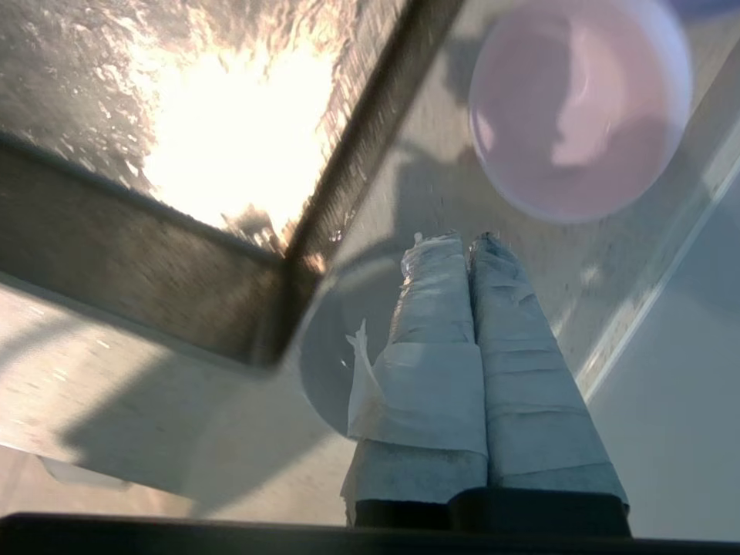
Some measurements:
[request] Depth of point (443, 132) from the viewer? Reply in plain English.
[reply] I'd say 30 cm.
[request] Find the depth of the bowl at pixel (580, 104). Reply in plain English.
[reply] Depth: 28 cm.
[request] how far is point (723, 199) from the bowl at pixel (580, 104) in real life
Reply in plain English.
[reply] They're about 11 cm apart.
[request] depth from camera for point (110, 469)
Reply in plain English.
[reply] It's roughly 33 cm from the lens.
